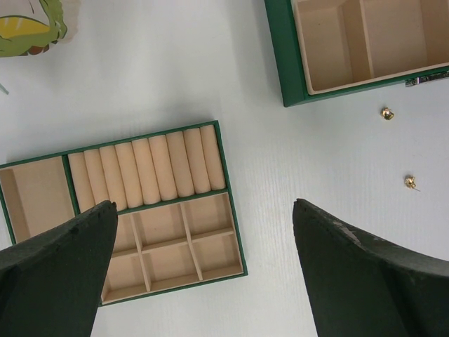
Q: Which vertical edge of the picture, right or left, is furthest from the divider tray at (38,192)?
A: Right.
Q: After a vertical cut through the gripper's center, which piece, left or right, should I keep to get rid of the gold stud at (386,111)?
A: Left.
